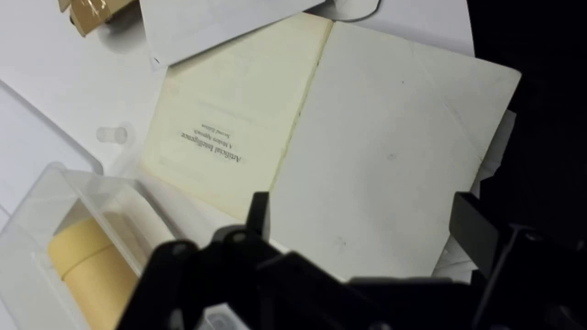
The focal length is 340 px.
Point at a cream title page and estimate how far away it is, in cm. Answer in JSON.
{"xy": [220, 114], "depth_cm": 39.2}
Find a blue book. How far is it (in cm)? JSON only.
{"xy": [390, 114], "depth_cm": 32.4}
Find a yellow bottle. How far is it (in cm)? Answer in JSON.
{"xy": [96, 270], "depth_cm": 39.7}
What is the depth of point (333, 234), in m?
0.34
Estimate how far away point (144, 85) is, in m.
0.48
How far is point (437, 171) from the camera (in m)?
0.31
